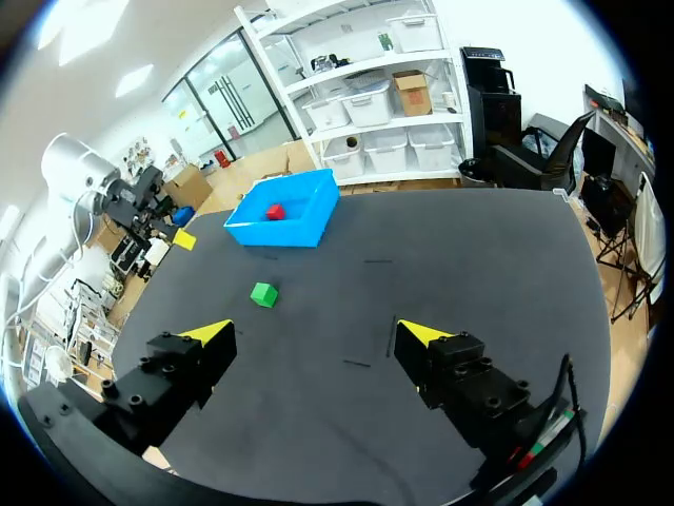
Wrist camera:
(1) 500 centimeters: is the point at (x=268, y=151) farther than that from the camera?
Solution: No.
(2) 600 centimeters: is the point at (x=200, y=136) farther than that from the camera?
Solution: No.
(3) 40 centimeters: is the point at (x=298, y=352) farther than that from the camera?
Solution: No.
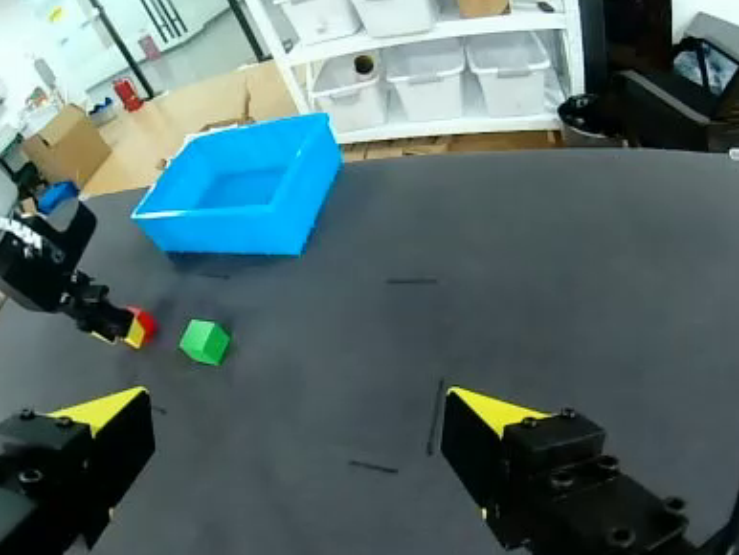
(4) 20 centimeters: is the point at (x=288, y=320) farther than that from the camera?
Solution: Yes.
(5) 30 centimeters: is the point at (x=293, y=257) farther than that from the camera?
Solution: Yes.
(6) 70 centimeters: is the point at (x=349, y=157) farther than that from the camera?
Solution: Yes.
